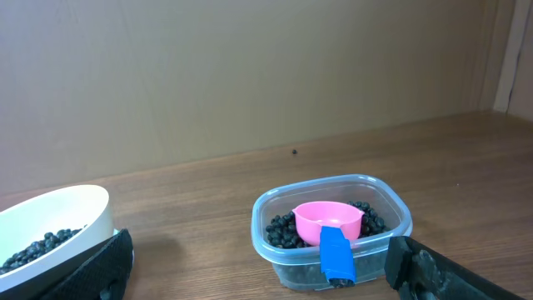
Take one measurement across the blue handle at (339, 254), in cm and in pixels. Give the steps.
True size ≈ 2.4 cm
Edges: (320, 254), (351, 254)
Size in the image = 351 - 320 = 31 px
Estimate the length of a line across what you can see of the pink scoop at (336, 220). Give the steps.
True size ≈ 7.2 cm
Edges: (296, 226), (360, 217)
Size in the image = √((360 - 296)² + (226 - 217)²) = 65 px
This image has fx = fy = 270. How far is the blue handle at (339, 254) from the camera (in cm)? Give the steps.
Distance = focal length · true size / size in the image = 270 · 2.4 / 31 = 20.9 cm
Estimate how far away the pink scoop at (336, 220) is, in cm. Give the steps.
Distance = focal length · true size / size in the image = 270 · 7.2 / 65 = 29.9 cm
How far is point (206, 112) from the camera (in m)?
0.602
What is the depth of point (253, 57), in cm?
55.8
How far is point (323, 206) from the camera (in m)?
0.325
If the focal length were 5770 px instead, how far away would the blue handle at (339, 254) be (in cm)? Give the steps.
Distance = focal length · true size / size in the image = 5770 · 2.4 / 31 = 446.7 cm
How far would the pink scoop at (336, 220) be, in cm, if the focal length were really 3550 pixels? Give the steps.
Distance = focal length · true size / size in the image = 3550 · 7.2 / 65 = 393.2 cm
